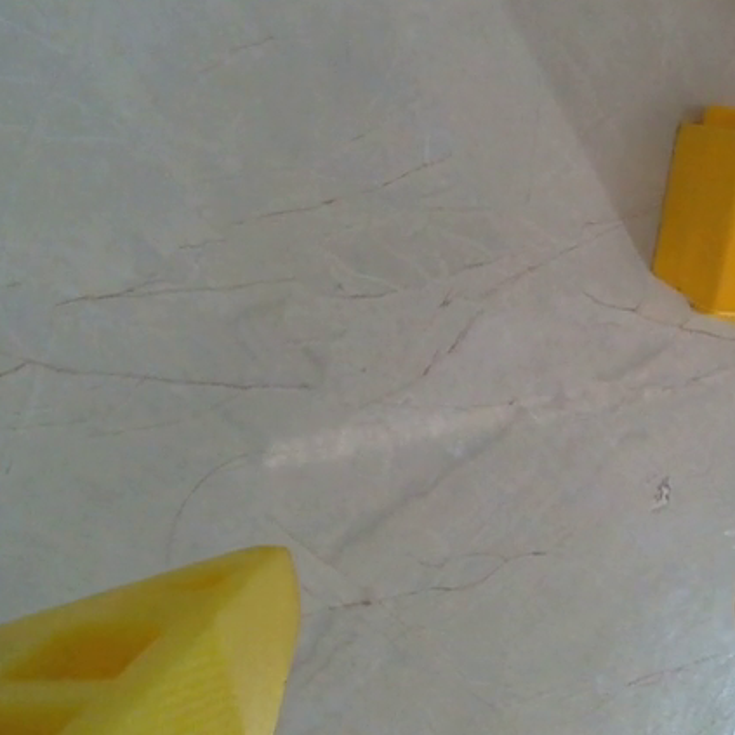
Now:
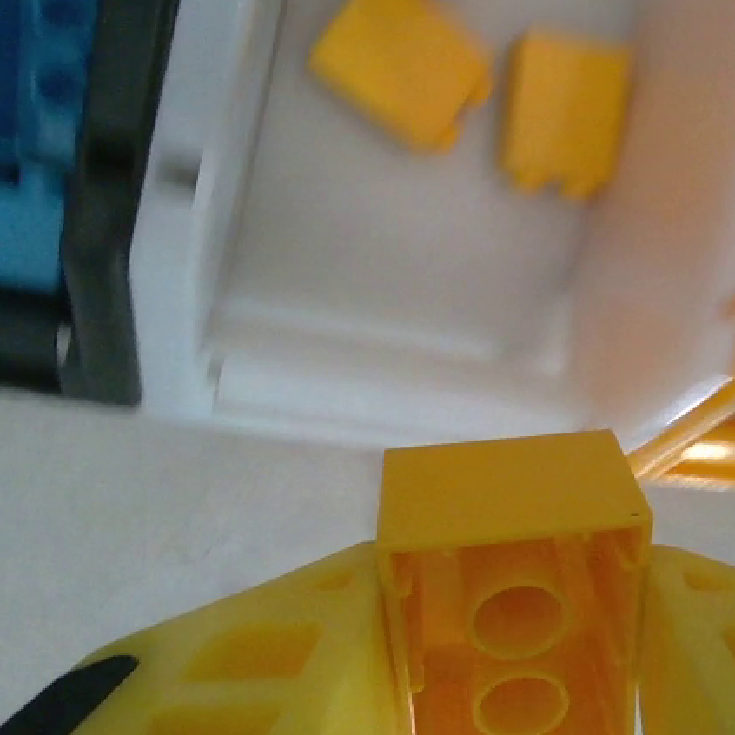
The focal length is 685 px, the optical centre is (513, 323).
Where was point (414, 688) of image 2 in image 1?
moved
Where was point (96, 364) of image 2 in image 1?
out of view
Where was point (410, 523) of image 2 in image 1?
moved
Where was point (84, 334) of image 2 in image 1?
out of view
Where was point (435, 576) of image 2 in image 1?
moved
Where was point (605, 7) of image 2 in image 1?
out of view
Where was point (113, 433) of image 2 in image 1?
out of view
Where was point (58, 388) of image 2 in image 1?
out of view
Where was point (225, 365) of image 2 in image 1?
out of view
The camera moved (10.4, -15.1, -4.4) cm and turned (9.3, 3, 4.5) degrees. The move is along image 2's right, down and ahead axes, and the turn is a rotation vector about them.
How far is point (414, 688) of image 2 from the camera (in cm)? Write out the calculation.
Same point in image 1: it moved, so can't triangulate
Depth by eye: about 8.1 cm
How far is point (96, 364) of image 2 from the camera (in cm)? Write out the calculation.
Same point in image 1: out of view, so can't triangulate
Depth by eye: about 13.9 cm
